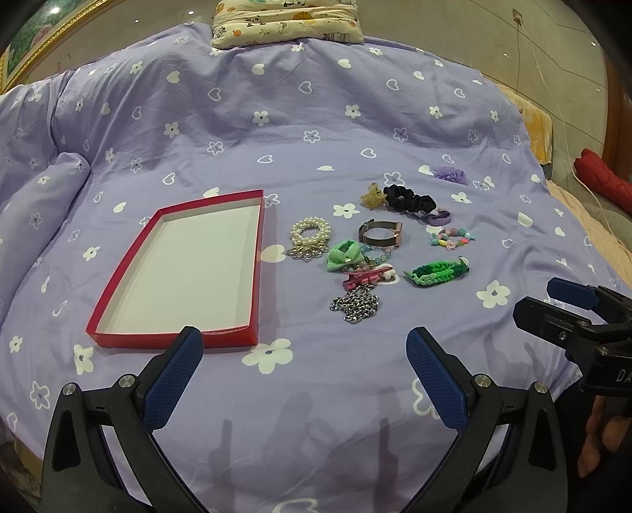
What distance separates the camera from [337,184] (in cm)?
43.9

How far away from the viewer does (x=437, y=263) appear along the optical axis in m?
0.26

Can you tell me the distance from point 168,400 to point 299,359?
0.12 meters

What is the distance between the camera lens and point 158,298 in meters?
0.26

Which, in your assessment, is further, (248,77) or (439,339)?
(248,77)

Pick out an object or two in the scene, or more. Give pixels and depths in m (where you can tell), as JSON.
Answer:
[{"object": "pearl bracelet", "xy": [310, 231]}, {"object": "yellow towel", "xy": [539, 126]}, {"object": "watch", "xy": [380, 233]}, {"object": "black scrunchie", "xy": [409, 198], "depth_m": 0.369}, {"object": "red cloth", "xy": [604, 182]}, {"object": "shallow red box", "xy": [252, 252]}]

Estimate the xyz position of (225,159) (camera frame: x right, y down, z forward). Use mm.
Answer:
(-190, -240, 528)

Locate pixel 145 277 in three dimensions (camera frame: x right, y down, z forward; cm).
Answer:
(-22.6, 2.5, 29.4)

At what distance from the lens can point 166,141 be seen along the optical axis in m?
0.51

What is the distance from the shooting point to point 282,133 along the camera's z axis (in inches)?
22.01

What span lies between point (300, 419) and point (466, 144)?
0.77m

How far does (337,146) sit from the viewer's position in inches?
21.63

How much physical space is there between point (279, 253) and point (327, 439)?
0.23 meters

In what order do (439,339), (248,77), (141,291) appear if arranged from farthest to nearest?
(248,77) → (141,291) → (439,339)

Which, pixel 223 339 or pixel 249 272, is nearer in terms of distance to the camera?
pixel 223 339

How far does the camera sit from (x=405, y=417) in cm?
14.0

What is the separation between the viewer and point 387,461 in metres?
0.12

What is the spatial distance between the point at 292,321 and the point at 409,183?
366 millimetres
